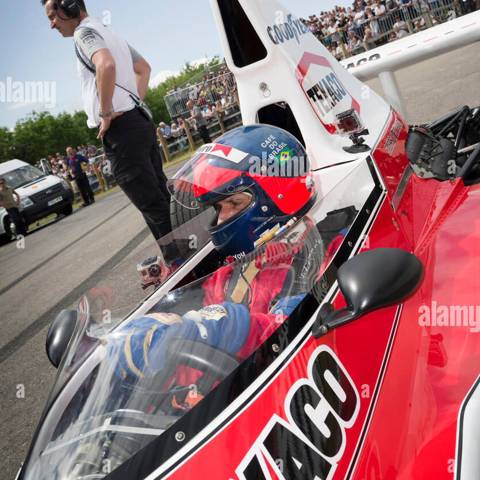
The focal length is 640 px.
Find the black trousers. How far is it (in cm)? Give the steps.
Position in the image: (142, 175)
Opposite edges: (122, 114), (171, 263)
Span in pixels = sqrt((171 - 122)^2 + (263 - 114)^2) = 157 px
Physical span ≈ 78.2 cm
Depth = focal length * physical span / span in pixels = 640 * 78.2 / 157 = 318.8 cm
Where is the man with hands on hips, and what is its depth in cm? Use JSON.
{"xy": [118, 110], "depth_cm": 314.4}
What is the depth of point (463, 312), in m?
1.814
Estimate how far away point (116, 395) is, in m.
1.440
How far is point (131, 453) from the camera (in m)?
1.385
